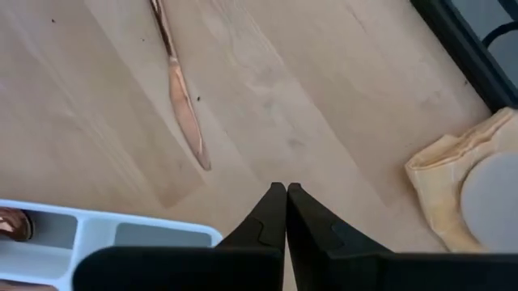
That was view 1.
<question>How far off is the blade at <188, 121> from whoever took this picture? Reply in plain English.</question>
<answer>The depth of the blade at <188, 121> is 27.3 centimetres.</answer>
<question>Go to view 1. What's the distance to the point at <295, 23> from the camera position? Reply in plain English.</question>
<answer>Measured from the camera, the point at <295, 23> is 28.5 centimetres away.</answer>
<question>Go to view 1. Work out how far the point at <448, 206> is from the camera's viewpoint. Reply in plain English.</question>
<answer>The point at <448, 206> lies at roughly 25.2 centimetres from the camera.</answer>
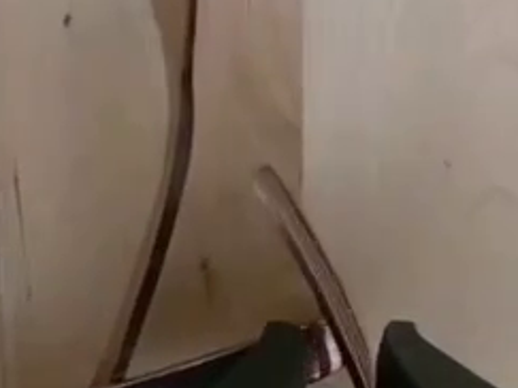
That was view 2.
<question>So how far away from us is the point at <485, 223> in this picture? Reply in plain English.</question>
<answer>The point at <485, 223> lies at roughly 12.1 centimetres from the camera.</answer>
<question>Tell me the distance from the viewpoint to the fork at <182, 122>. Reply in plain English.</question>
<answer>The z-distance from the camera to the fork at <182, 122> is 11.0 centimetres.</answer>
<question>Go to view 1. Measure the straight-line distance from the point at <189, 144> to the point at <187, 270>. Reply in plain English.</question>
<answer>As the crow flies, the point at <189, 144> to the point at <187, 270> is 24.5 centimetres.</answer>
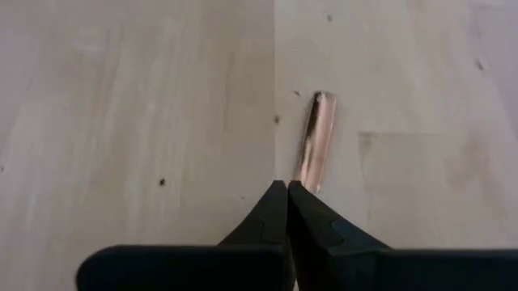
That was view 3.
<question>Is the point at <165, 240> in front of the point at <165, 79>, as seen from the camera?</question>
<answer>Yes.</answer>
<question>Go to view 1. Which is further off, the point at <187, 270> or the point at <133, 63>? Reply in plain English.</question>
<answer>Seen from the camera, of the point at <187, 270> and the point at <133, 63> the further one is the point at <133, 63>.</answer>
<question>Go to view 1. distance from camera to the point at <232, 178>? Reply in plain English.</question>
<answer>The depth of the point at <232, 178> is 27.0 centimetres.</answer>
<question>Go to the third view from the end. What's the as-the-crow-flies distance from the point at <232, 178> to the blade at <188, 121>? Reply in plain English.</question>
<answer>Between the point at <232, 178> and the blade at <188, 121>, the distance is 7.5 centimetres.</answer>
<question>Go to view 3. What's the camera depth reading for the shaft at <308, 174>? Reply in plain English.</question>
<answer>By my estimate, the shaft at <308, 174> is 13.4 centimetres from the camera.</answer>
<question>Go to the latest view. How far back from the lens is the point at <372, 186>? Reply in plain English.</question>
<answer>Looking through the camera, the point at <372, 186> is about 13.4 centimetres away.</answer>
